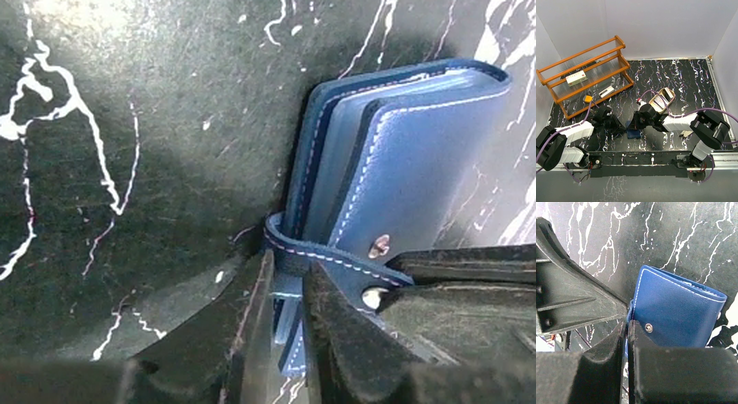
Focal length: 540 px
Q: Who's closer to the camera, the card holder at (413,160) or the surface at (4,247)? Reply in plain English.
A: The surface at (4,247) is nearer.
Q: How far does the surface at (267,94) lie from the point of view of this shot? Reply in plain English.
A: I'd say 0.126 m.
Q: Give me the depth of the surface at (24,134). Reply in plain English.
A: It's 0.094 m away.
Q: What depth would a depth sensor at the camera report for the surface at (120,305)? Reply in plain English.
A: That's 0.135 m.
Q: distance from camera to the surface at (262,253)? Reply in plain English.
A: The depth is 0.145 m.
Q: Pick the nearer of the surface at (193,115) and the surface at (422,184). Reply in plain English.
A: The surface at (193,115) is closest.
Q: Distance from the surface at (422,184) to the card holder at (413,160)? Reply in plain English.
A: It's about 0.014 m.
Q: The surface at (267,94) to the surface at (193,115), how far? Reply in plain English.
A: About 0.020 m.
